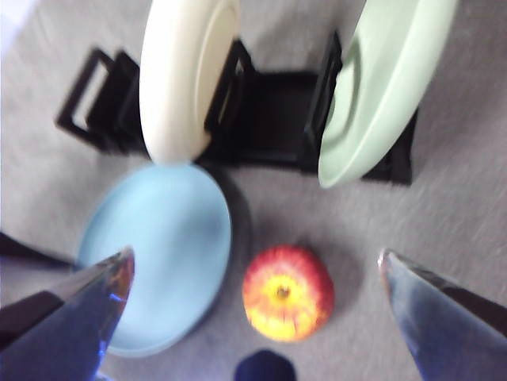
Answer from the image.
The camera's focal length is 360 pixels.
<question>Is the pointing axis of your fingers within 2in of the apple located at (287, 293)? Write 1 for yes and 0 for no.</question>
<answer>0</answer>
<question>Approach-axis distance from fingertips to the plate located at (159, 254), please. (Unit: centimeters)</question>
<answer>22.0cm</answer>
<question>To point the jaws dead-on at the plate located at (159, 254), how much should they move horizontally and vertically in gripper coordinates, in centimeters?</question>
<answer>10.8cm to the left, then 13.3cm down</answer>
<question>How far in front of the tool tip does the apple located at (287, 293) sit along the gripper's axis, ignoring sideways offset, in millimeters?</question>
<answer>99mm</answer>
